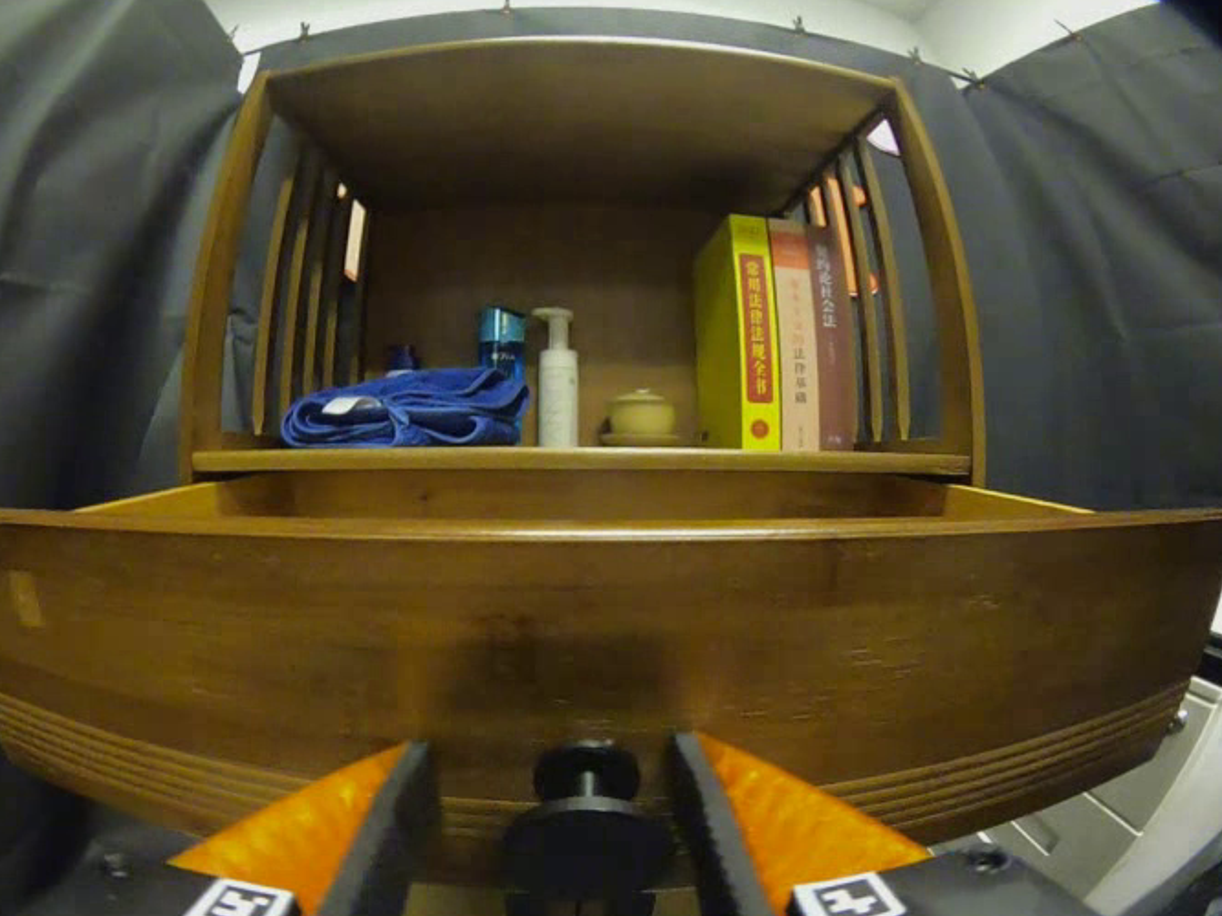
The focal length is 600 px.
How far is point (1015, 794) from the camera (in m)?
0.140
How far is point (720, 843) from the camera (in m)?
0.089
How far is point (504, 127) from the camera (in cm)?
46.8
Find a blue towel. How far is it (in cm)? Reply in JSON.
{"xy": [418, 409], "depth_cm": 41.0}
